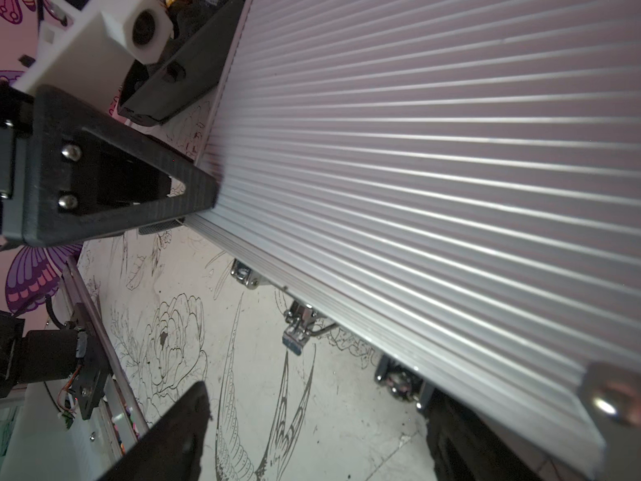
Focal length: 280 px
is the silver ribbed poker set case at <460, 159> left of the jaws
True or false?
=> false
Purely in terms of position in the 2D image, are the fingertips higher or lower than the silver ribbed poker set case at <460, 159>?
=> lower
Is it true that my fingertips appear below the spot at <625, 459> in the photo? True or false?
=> false
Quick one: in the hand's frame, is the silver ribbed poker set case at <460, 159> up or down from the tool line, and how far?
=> 7.3 cm up
